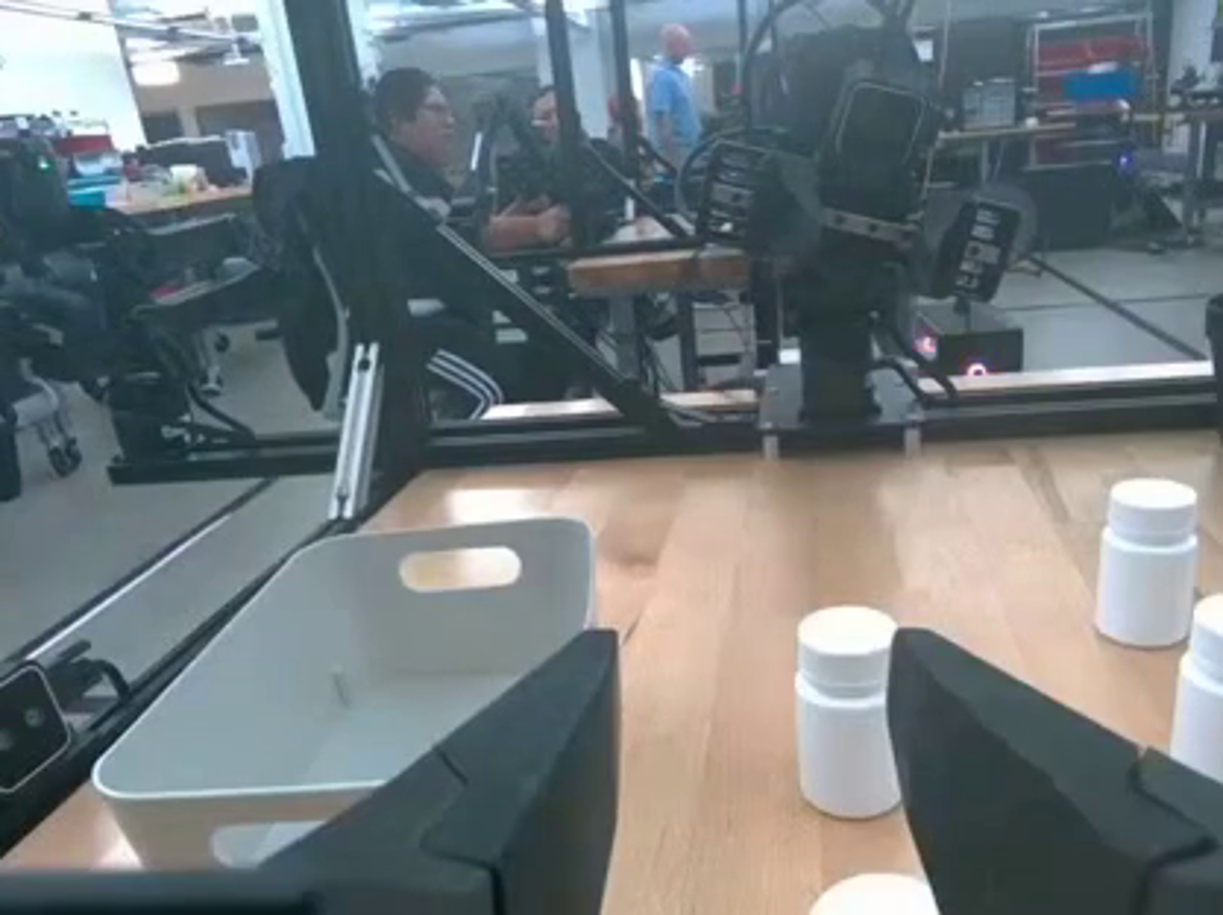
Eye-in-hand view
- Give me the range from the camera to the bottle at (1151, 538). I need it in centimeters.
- 42.9 cm
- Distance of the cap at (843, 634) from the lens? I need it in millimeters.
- 342 mm
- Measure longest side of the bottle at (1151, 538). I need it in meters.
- 0.078 m
